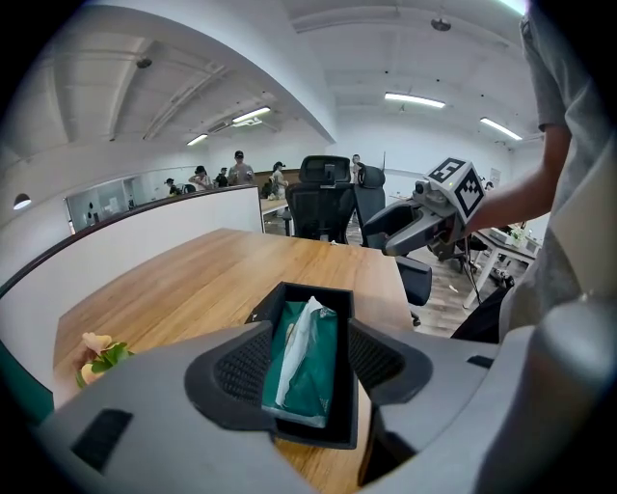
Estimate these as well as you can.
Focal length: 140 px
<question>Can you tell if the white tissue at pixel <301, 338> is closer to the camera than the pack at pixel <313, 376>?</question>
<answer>nope</answer>
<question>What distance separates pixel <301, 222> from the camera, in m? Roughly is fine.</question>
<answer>about 1.07 metres</answer>
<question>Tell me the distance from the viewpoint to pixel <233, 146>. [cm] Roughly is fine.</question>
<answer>about 424 centimetres</answer>
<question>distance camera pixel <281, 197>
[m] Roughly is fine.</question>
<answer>about 2.26 metres</answer>
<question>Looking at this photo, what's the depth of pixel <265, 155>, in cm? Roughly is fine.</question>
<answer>about 414 centimetres</answer>
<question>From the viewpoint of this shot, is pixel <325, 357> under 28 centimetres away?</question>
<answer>yep</answer>
